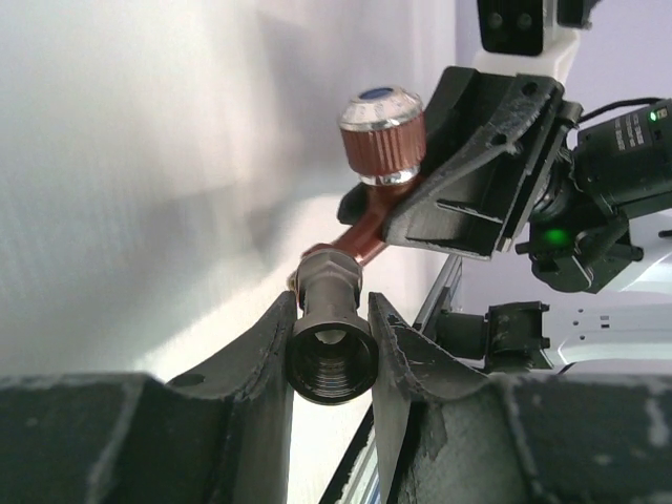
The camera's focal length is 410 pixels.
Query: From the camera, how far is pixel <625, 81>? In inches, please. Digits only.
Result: 26.1
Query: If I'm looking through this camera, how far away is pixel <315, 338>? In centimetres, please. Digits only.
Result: 12.4
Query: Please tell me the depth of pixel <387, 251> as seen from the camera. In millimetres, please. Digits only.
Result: 370
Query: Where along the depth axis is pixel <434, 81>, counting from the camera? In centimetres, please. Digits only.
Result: 53.4
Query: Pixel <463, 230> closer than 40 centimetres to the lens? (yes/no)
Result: yes
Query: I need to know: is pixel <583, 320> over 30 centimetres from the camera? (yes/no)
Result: yes
